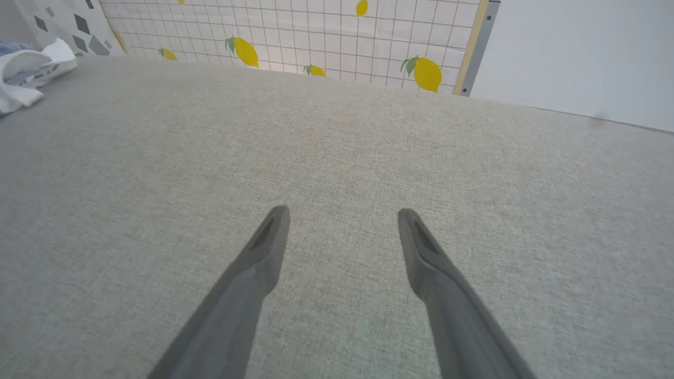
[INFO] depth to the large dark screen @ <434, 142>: no large dark screen visible
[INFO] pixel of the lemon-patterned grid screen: <311, 36>
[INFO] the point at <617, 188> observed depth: 8.0 inches
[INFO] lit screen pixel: not found
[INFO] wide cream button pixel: can't see any wide cream button
